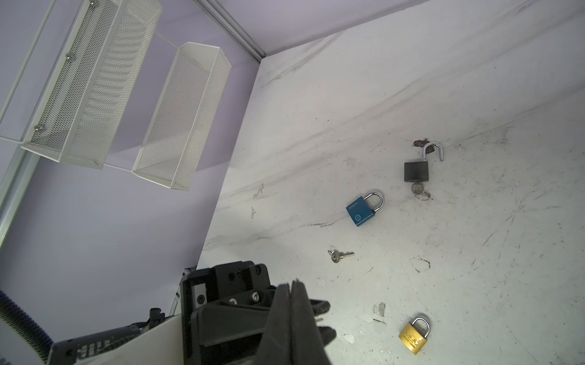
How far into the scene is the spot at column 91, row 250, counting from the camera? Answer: About 19 in.
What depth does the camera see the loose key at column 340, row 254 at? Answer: Its depth is about 14 in.
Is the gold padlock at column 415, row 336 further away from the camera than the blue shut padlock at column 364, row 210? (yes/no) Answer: No.
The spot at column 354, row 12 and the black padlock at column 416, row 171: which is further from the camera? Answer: The spot at column 354, row 12 is the farther one.
